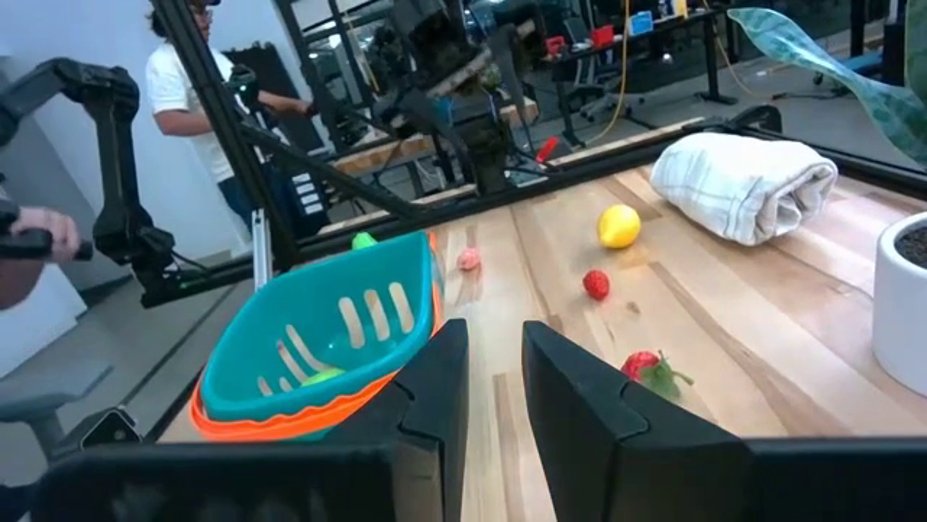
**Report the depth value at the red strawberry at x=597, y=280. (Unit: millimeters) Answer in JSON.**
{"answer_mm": 433}

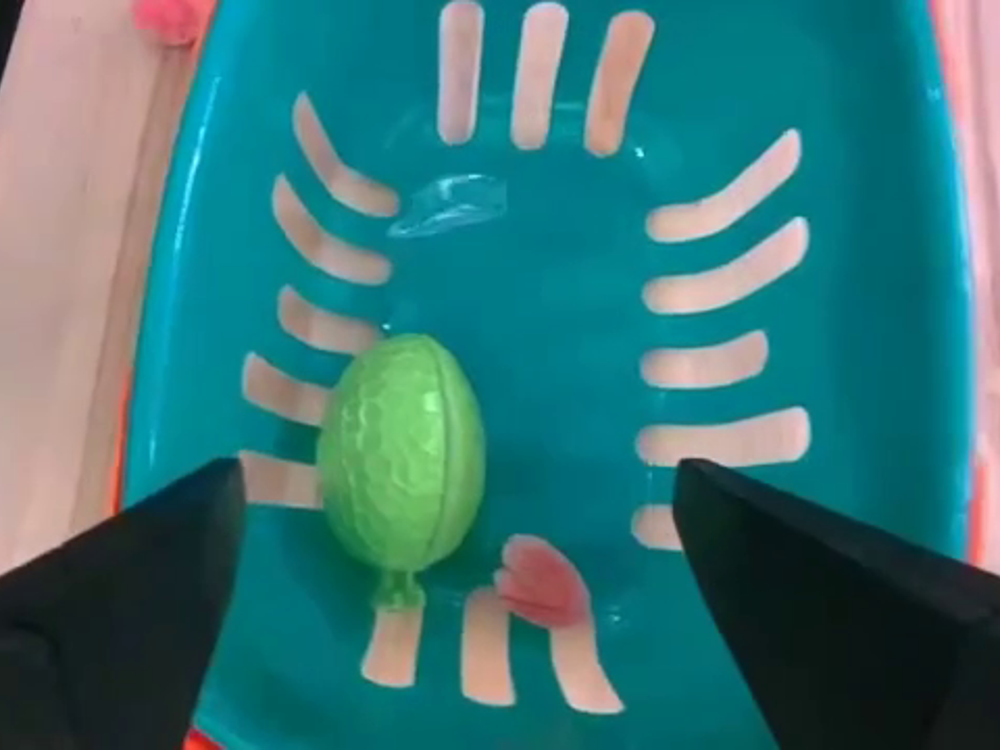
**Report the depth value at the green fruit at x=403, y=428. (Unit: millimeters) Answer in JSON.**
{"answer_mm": 182}

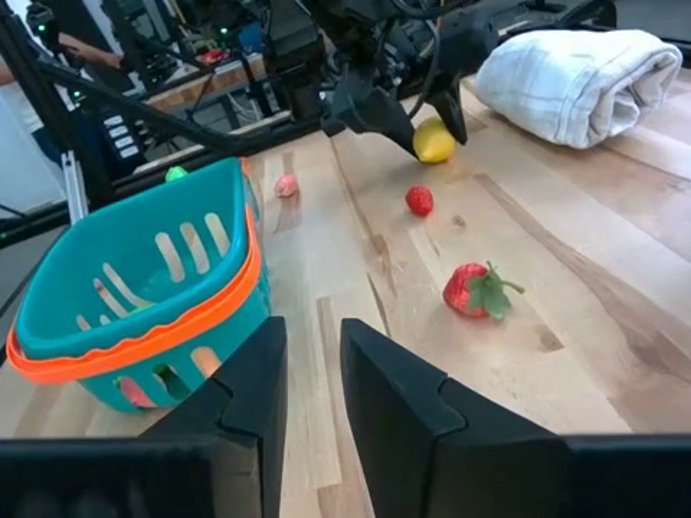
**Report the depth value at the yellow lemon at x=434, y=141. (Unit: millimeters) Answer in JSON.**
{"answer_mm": 466}

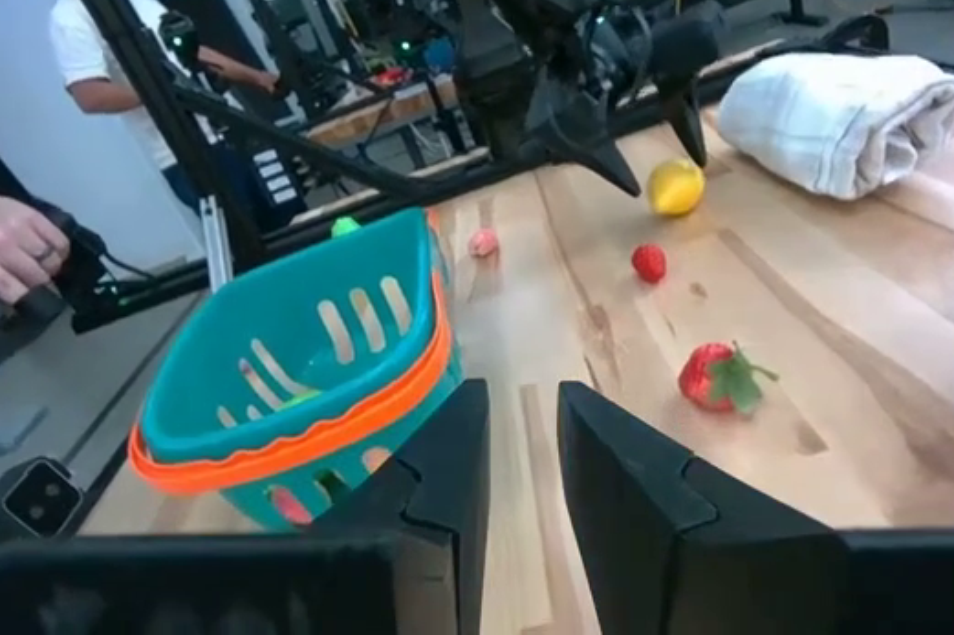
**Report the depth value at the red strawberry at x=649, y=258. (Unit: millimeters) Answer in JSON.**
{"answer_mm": 419}

